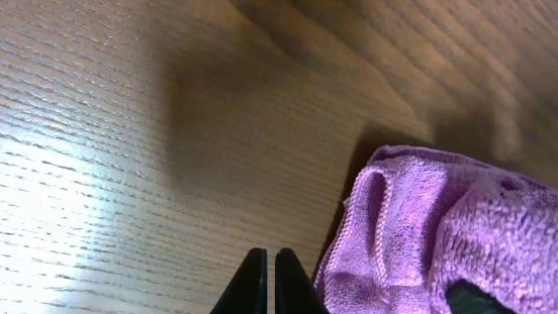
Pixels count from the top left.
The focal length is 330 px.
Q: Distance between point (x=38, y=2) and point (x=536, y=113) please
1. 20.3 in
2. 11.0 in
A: 2.
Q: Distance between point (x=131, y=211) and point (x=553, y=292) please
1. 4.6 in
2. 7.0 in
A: 2.
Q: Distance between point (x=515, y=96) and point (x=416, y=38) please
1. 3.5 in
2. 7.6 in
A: 1.
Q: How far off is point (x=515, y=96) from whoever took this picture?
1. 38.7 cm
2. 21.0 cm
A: 2.
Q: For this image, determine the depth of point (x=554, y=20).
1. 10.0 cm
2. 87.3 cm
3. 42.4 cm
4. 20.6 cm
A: 4.
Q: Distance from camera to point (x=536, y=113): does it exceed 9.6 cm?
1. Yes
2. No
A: 1.
